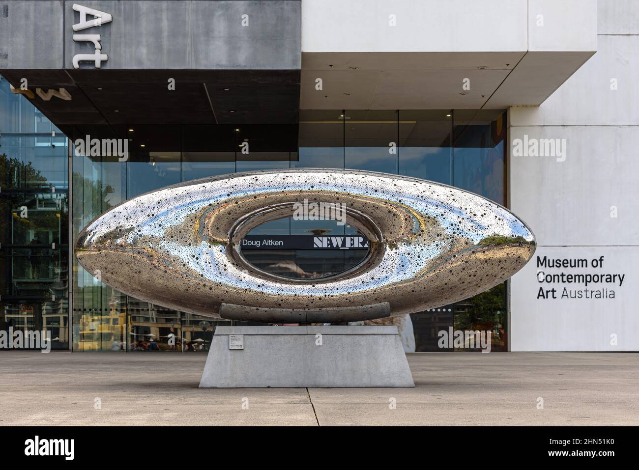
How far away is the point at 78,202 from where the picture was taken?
2241 centimetres

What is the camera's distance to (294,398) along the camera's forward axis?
8.41 metres

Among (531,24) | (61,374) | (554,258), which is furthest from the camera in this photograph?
(554,258)

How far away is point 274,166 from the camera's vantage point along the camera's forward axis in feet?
72.5

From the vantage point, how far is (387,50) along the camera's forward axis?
1706 cm

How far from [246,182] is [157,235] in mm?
1299

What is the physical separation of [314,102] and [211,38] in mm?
5132

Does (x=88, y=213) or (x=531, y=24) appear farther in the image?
(x=88, y=213)

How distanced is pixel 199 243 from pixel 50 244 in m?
14.6

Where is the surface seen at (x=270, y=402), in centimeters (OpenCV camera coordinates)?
(-53, 178, 799)

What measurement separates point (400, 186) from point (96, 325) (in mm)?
15061

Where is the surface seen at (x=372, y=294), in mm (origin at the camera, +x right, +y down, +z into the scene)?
(682, 766, 9602)

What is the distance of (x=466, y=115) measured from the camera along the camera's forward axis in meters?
22.0

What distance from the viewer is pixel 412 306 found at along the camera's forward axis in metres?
9.88

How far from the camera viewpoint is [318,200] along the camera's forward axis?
9453 millimetres

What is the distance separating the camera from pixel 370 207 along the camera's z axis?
9531 mm

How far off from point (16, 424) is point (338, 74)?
1381 cm

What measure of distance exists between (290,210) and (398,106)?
1238cm

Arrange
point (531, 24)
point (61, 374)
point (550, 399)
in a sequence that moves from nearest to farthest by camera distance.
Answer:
point (550, 399), point (61, 374), point (531, 24)

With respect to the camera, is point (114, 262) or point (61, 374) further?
point (61, 374)

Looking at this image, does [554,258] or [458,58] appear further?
[554,258]

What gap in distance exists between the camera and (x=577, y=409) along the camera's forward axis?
24.8ft

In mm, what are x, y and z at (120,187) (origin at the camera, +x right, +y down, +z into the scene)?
(-5866, -1403, 22109)
